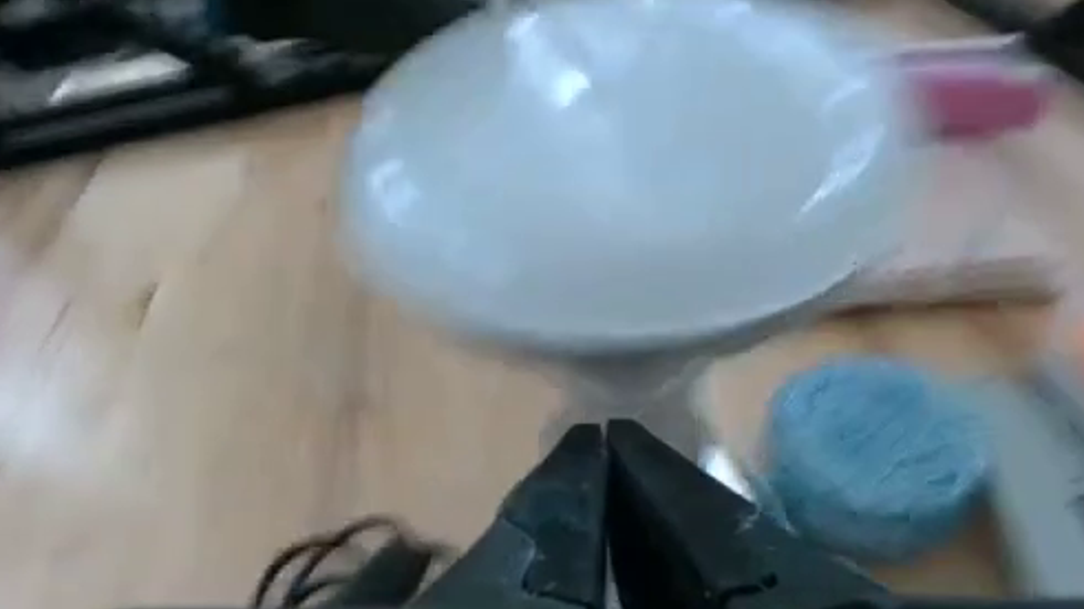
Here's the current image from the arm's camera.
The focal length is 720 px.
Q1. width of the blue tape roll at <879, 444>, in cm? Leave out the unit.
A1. 6.1

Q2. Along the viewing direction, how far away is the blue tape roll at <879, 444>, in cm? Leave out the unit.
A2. 20.8

